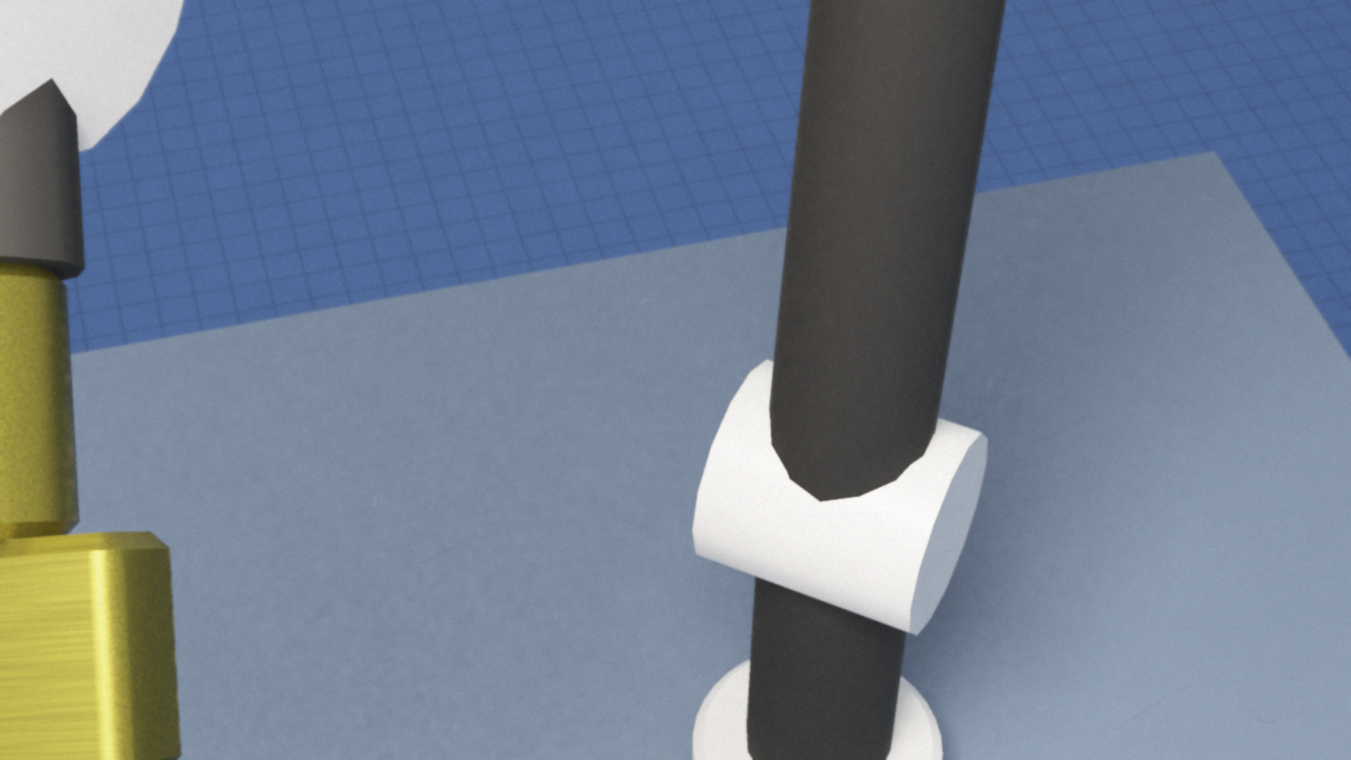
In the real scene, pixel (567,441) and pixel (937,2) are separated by 46.3 centimeters, point to point.
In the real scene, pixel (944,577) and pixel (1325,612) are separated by 26.4 centimeters, point to point.
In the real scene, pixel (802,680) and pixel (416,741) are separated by 18.9 centimeters, point to point.
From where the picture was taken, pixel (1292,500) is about 112.3 centimeters away.
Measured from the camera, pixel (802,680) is 91.5 centimeters away.
